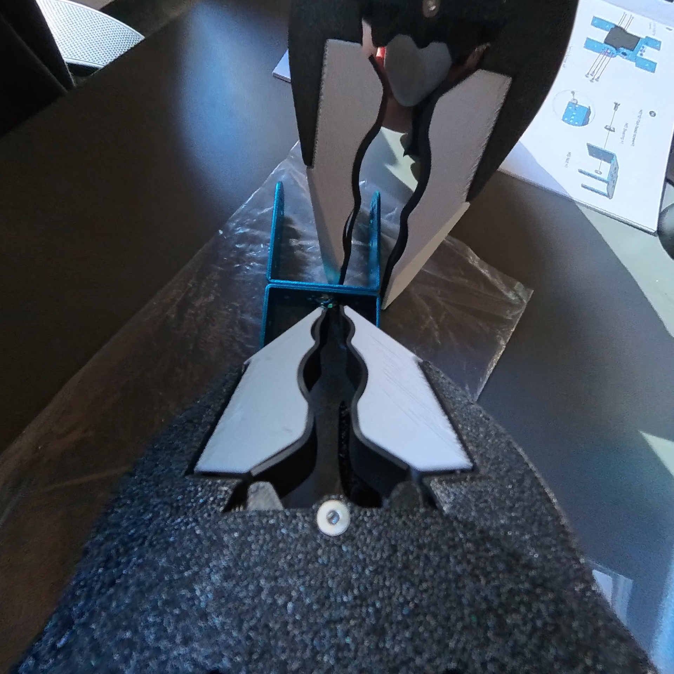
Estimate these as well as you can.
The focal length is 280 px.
Where along the depth axis is the point at (533, 276), counting from the camera? Roughly is fine. Answer in a sentence.

The depth of the point at (533, 276) is 18 centimeters.

Is the point at (444, 111) further away from the camera than the point at (237, 438)?

Yes

depth of the point at (441, 486)
Roughly is fine. Answer in a sentence.

The depth of the point at (441, 486) is 6 centimeters.

Report the depth value at the point at (622, 326). Roughly is fine. Answer in a sentence.

The depth of the point at (622, 326) is 18 centimeters.

How far apart are the point at (622, 326) and the point at (444, 111) in real space, point to point? Roughly is fine. Answer in a sentence.

Taking depth into account, the point at (622, 326) and the point at (444, 111) are 17 centimeters apart.

Is the gap between the camera and the point at (630, 242) smaller than 32 centimeters?

Yes

